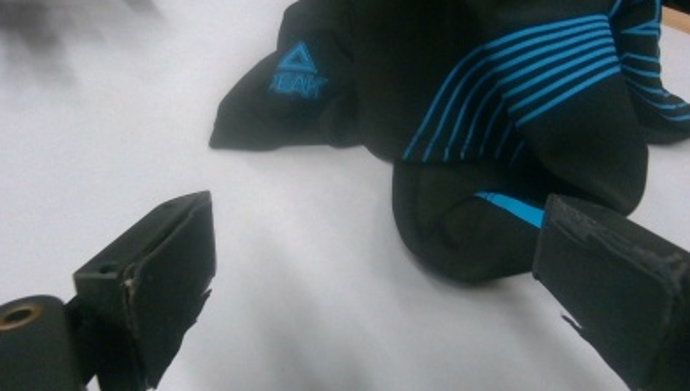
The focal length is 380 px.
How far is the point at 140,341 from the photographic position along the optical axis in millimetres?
63

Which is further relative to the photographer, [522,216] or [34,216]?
[34,216]

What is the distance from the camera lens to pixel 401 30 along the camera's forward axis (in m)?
0.159

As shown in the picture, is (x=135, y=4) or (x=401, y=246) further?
(x=135, y=4)

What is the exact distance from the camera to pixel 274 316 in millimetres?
152

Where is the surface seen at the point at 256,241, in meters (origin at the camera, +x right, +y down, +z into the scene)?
(-0.041, 0.021, 0.175)

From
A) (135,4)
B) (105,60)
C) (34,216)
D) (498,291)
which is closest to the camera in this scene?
(498,291)

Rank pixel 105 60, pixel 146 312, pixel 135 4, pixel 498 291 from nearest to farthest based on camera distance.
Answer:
pixel 146 312, pixel 498 291, pixel 105 60, pixel 135 4

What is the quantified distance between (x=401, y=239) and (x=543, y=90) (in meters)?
0.083

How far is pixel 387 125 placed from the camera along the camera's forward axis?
0.628 feet

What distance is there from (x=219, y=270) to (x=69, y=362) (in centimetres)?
11.6

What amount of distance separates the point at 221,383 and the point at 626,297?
0.126 meters

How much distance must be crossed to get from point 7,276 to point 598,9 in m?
0.261

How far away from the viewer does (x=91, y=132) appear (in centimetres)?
22.1

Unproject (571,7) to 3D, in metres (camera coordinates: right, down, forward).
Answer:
(0.081, -0.067, 0.137)

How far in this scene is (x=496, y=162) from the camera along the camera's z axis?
0.640 feet

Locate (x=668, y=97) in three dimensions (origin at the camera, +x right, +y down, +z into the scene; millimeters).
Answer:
(183, -56, 218)

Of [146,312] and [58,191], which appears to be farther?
[58,191]

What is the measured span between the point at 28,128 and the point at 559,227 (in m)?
0.280

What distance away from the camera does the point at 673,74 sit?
0.898 feet

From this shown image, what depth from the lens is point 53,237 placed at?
17.5 centimetres

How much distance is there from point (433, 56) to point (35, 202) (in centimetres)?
20.6

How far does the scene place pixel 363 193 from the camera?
193mm
